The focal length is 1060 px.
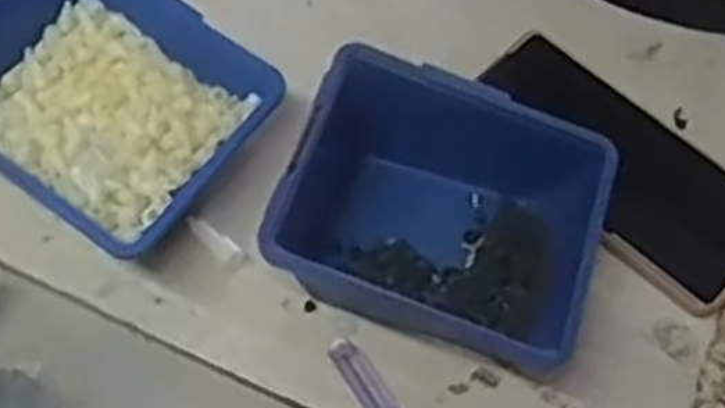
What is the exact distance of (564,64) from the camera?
21.93 inches

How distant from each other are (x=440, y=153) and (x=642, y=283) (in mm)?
115

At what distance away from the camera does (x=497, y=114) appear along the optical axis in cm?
49.0

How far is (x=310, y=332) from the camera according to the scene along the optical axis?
486mm

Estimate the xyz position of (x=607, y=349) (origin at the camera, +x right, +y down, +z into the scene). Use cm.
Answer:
(11.3, 6.7, 48.7)

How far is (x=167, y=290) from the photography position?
19.33 inches

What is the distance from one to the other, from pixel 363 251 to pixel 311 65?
11.2cm

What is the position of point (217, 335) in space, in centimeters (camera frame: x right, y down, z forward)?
(-6.6, 6.0, 48.4)

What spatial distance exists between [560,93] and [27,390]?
1.001 feet

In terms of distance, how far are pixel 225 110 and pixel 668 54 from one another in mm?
242

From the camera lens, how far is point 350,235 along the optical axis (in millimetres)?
509

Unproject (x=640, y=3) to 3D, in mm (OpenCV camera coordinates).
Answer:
(155, -112, 586)

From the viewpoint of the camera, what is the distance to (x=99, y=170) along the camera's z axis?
0.49 meters

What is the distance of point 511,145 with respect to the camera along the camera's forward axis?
1.635ft

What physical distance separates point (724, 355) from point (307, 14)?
10.98 inches

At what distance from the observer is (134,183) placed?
1.631ft

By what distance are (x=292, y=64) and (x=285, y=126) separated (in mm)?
39

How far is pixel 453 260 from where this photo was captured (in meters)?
0.50
